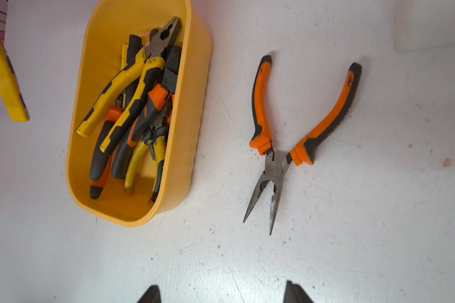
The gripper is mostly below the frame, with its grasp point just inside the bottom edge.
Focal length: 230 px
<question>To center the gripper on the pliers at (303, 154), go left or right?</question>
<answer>Right.</answer>
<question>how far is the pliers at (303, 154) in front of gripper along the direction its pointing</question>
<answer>13.3 centimetres.</answer>
